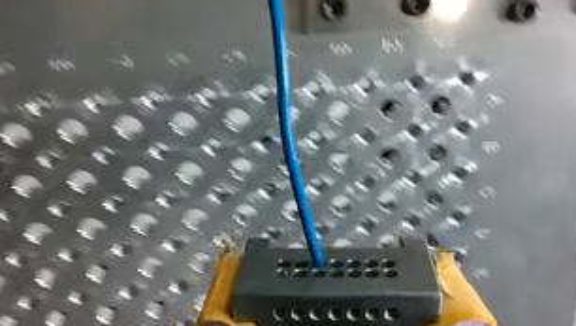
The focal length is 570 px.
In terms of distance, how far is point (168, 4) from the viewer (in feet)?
0.674

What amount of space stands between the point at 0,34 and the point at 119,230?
0.081m

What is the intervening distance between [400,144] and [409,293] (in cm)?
12.7

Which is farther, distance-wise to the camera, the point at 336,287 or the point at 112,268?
the point at 112,268

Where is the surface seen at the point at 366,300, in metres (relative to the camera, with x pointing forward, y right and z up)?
(0.107, 0.015, -0.026)

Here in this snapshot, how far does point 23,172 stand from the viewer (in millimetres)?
221

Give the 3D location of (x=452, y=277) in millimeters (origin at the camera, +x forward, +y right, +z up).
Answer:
(118, 35, -25)

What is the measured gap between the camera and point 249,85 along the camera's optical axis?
8.51 inches

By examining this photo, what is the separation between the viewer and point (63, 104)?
0.214m

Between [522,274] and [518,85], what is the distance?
3.45 inches

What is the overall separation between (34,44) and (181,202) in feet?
0.249

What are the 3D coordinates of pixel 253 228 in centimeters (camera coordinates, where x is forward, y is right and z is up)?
(23.5, -1.4, -2.7)

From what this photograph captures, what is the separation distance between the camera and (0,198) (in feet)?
0.732

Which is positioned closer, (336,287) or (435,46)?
(336,287)

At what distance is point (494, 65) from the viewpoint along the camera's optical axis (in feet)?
0.722

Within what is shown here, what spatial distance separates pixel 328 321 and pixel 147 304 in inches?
5.97

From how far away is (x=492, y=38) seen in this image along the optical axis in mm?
217

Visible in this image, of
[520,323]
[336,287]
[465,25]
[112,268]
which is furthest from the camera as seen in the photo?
[520,323]

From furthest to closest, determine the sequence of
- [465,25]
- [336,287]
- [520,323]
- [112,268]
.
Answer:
[520,323] → [112,268] → [465,25] → [336,287]

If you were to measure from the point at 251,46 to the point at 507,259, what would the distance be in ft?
0.479

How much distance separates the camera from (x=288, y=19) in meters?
0.210

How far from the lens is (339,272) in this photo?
0.374ft

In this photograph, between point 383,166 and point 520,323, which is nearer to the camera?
point 383,166
